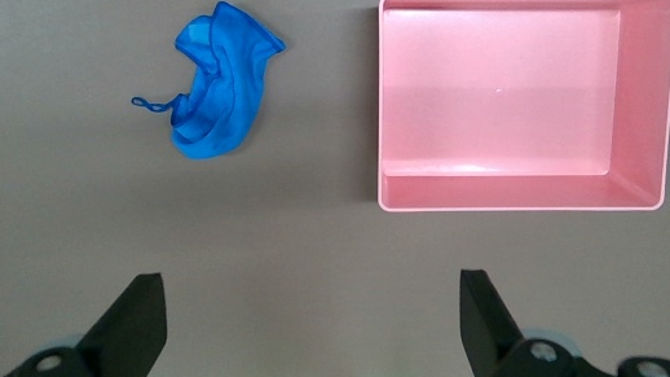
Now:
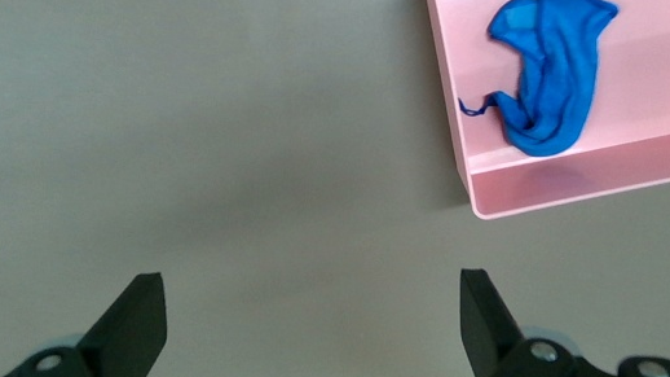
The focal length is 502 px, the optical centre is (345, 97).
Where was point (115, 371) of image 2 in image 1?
on the gripper
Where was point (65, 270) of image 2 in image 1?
[17, 188]
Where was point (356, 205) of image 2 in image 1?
[286, 182]
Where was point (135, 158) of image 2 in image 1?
[100, 102]
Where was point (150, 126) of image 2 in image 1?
[120, 76]
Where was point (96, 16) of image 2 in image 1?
out of view
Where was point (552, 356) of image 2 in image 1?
on the gripper
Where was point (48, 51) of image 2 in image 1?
out of view
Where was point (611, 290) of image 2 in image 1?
hidden
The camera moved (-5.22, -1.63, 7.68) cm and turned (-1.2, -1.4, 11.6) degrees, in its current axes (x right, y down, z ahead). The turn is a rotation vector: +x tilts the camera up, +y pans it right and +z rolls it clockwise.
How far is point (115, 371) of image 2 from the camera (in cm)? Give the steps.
Match in image 1: it moves with the camera, so can't triangulate
Depth by eye ~ 11.8 cm
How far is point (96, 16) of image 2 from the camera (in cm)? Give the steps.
Match in image 1: out of view, so can't triangulate
Depth by eye ~ 54.8 cm
